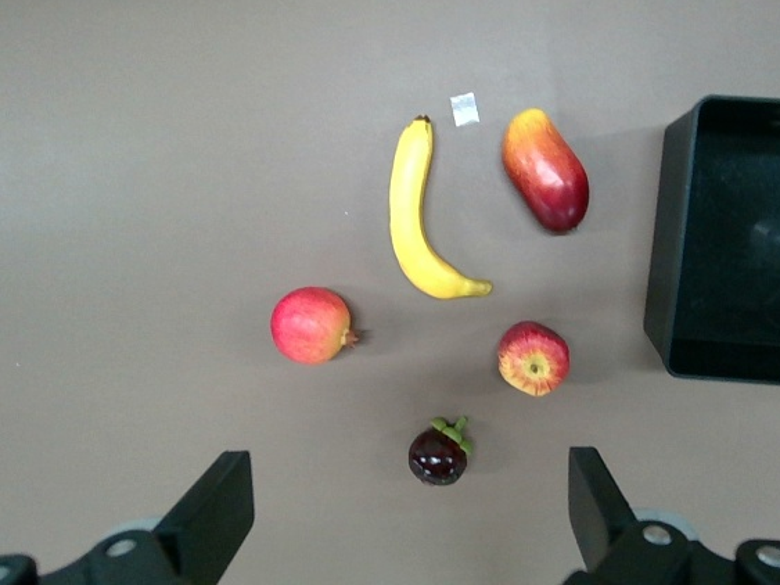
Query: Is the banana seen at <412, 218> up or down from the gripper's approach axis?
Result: Go up.
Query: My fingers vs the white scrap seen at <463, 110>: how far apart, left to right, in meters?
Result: About 0.026 meters right.
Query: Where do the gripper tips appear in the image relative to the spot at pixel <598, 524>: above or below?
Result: In the image, the gripper tips are above the spot at pixel <598, 524>.
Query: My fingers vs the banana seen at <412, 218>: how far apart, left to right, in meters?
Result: About 0.026 meters left.
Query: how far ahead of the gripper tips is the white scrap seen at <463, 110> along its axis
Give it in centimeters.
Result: The white scrap seen at <463, 110>: 39.9 centimeters.
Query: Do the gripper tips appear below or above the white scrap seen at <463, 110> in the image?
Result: In the image, the gripper tips are below the white scrap seen at <463, 110>.
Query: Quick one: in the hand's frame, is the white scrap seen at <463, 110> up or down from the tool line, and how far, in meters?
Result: Shift 0.179 meters up.
